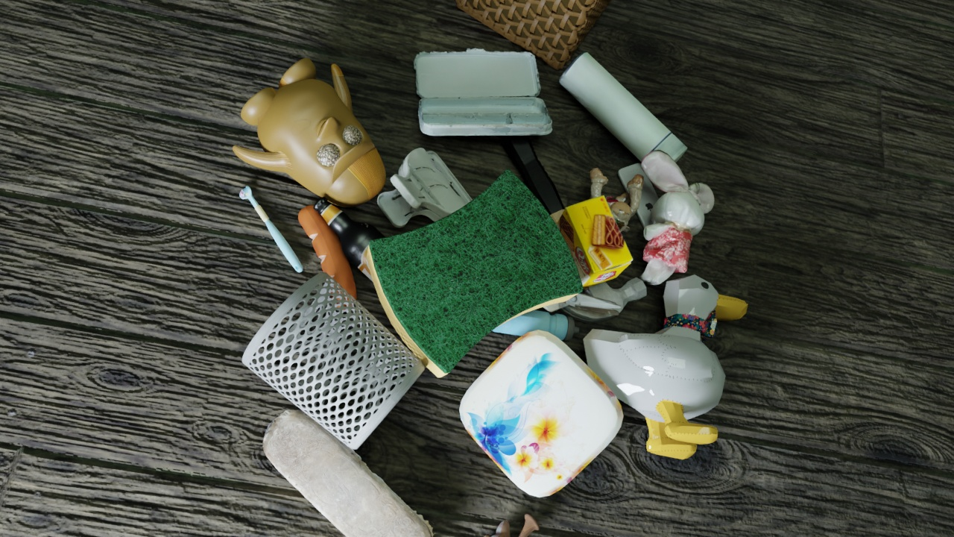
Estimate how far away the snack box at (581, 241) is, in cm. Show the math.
Opposite edges: (577, 203), (611, 280)
Actual size across the line of sight ≈ 12.1 cm
Size in the image = √((611 - 577)² + (280 - 203)²) = 84 px
Focal length ≈ 680 px
Distance from the camera = focal length · actual size / size in the image = 680 · 12.1 / 84 = 98.0 cm
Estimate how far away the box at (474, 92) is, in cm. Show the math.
Opposite edges: (416, 91), (540, 90)
Actual size across the line of sight ≈ 19.8 cm
Size in the image = √((540 - 416)² + (91 - 90)²) = 124 px
Distance from the camera = focal length · actual size / size in the image = 680 · 19.8 / 124 = 108.6 cm
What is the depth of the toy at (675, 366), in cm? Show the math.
Opposite edges: (610, 389), (745, 302)
Actual size across the line of sight ≈ 22.8 cm
Size in the image = √((745 - 610)² + (389 - 302)²) = 161 px
Distance from the camera = focal length · actual size / size in the image = 680 · 22.8 / 161 = 96.3 cm
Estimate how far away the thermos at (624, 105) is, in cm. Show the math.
Opposite edges: (572, 61), (676, 161)
Actual size across the line of sight ≈ 23.2 cm
Size in the image = √((676 - 572)² + (161 - 61)²) = 144 px
Distance from the camera = focal length · actual size / size in the image = 680 · 23.2 / 144 = 109.6 cm
